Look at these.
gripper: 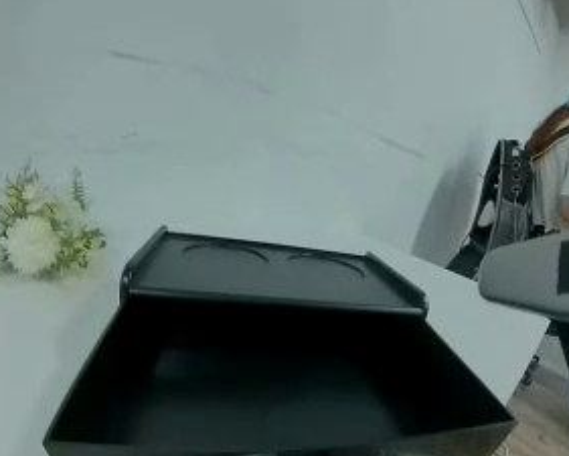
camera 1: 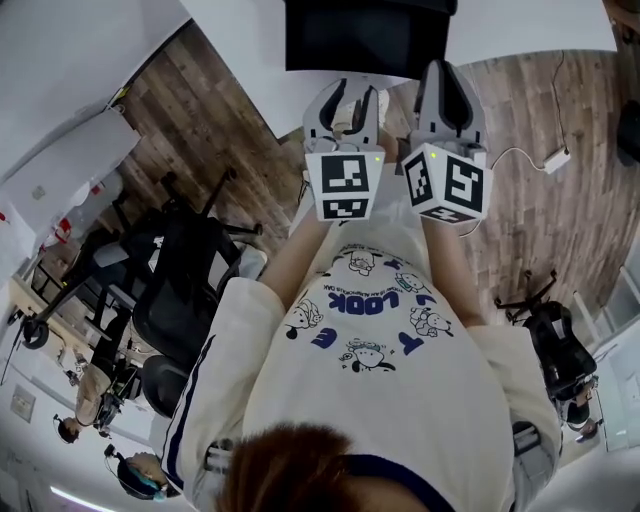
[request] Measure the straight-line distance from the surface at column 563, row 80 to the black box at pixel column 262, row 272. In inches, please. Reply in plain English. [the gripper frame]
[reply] roughly 116.0 inches
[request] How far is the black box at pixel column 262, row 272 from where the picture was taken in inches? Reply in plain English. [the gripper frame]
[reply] It's roughly 10.3 inches from the lens.
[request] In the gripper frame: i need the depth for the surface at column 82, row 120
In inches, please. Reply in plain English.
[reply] 17.8 inches.
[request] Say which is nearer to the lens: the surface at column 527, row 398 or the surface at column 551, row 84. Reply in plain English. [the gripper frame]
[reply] Pretty sure it's the surface at column 527, row 398.
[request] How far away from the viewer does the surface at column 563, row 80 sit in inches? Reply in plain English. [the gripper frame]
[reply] Looks like 71.9 inches.
